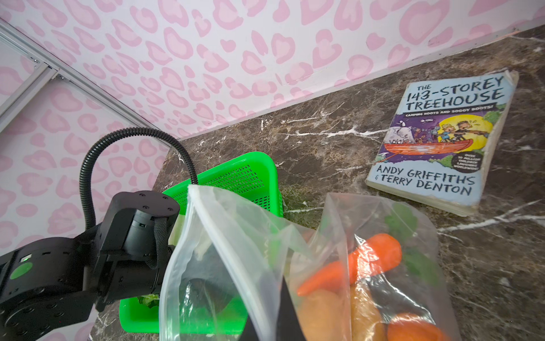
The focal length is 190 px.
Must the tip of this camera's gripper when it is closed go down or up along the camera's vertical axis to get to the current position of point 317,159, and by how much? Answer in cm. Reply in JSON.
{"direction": "up", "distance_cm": 7.4}

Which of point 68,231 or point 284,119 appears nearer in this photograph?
point 284,119

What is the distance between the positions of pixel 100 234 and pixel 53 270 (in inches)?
1.63

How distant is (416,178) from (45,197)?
0.914 m

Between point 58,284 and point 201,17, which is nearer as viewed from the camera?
point 58,284

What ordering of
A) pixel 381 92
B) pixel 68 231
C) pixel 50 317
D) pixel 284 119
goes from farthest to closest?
1. pixel 68 231
2. pixel 284 119
3. pixel 381 92
4. pixel 50 317

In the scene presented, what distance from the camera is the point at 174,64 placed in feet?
1.749

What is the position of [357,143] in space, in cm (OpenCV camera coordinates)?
(17.0, -5.1, 37.6)

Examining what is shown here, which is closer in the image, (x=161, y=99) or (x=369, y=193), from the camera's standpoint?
(x=369, y=193)

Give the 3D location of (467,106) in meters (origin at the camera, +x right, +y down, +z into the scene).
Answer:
(0.288, -0.089, 0.280)

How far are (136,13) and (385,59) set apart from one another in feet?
1.881

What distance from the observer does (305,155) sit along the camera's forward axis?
43.0cm

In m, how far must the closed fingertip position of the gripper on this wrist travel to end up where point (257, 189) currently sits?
0.326

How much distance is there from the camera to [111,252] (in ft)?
0.663

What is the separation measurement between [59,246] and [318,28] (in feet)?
1.694

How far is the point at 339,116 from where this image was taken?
42.7 cm

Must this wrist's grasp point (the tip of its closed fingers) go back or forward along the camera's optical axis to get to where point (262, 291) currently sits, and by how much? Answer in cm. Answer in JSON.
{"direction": "back", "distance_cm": 1.9}

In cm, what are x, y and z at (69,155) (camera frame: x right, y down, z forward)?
(-63.8, -4.9, 60.4)

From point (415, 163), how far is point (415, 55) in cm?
26.4

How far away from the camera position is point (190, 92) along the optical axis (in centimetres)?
60.8

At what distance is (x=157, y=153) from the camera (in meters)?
0.828

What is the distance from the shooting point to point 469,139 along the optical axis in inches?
10.23

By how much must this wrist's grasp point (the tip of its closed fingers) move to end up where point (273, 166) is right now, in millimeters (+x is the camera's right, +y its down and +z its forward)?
(5, -59, 249)

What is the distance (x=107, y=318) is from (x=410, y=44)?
3.241 ft

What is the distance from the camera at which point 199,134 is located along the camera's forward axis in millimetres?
732

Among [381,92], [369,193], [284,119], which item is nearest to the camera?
[369,193]

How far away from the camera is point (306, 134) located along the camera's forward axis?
17.87 inches
